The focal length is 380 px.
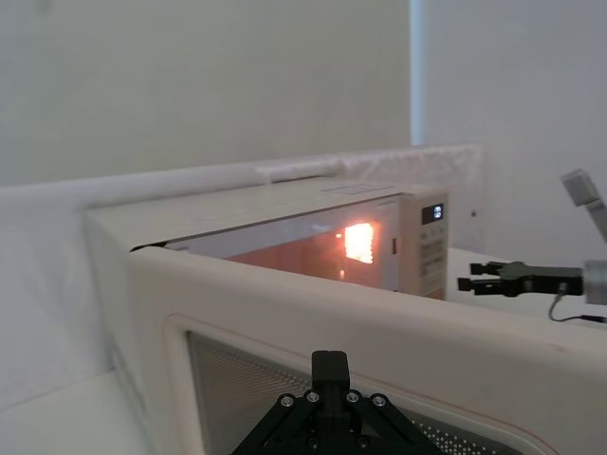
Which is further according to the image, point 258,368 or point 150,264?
point 150,264

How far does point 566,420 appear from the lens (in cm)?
14.9

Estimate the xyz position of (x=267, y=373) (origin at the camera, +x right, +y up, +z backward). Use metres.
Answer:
(-0.024, -0.089, -0.230)

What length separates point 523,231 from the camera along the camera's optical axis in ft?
3.337

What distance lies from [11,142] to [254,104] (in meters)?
0.427

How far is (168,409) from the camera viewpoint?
12.22 inches

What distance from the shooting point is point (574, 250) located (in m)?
0.937

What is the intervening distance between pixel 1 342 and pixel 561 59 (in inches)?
46.99

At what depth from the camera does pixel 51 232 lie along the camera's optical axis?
1.643 feet

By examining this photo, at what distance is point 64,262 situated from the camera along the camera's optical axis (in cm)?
51.6

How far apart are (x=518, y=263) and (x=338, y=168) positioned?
0.378 metres

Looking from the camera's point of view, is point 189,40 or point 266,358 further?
point 189,40

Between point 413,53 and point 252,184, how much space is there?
2.404 feet

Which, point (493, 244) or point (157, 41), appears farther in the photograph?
point (493, 244)

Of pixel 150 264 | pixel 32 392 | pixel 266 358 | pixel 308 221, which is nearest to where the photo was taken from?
pixel 266 358

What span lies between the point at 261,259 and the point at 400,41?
92.5 cm

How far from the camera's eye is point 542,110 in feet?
3.013

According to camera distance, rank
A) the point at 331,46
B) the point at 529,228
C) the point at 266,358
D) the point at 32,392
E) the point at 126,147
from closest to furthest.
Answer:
the point at 266,358 < the point at 32,392 < the point at 126,147 < the point at 331,46 < the point at 529,228

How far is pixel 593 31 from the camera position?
2.682 feet

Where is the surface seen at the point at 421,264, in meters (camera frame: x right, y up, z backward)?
(0.160, -0.052, -0.525)

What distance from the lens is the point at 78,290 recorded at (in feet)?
1.748

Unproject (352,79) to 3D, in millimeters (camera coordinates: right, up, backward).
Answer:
(116, 380, -961)

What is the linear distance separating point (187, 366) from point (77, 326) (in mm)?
355
